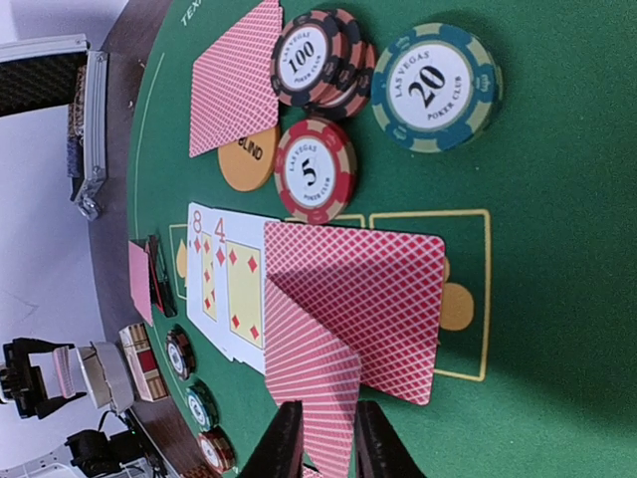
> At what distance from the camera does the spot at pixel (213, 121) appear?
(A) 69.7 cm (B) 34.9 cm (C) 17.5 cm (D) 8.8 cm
C
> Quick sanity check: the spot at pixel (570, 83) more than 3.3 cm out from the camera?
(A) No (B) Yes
B
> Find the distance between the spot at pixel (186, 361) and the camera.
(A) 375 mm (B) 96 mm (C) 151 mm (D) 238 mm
D
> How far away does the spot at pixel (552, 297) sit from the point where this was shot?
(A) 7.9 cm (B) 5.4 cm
A
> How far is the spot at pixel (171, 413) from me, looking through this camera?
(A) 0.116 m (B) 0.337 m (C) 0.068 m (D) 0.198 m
B
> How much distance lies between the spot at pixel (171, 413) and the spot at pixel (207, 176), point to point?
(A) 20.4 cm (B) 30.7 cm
B
